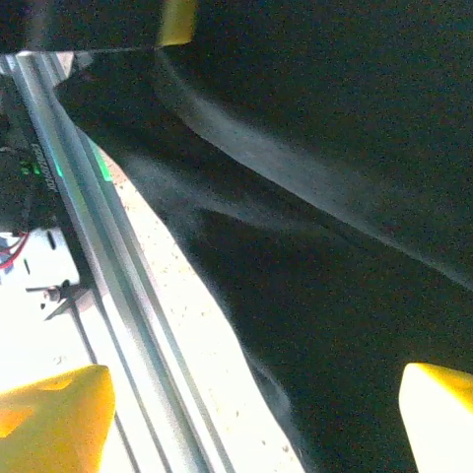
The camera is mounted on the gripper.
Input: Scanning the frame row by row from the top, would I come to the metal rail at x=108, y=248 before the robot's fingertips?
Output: Yes.
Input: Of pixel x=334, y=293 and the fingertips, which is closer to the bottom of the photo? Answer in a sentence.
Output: The fingertips are nearer the bottom of the photo than pixel x=334, y=293.
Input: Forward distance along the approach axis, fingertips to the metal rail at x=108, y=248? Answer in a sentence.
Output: Counting only the direction the gripper points, the metal rail at x=108, y=248 is ahead of the jaw tips by 6.6 inches.
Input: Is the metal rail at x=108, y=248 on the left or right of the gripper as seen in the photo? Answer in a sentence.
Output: The side of the gripper that the metal rail at x=108, y=248 is on is the left.
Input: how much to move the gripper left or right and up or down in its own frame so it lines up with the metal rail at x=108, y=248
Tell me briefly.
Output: Go 3.9 inches left and 2.0 inches down.
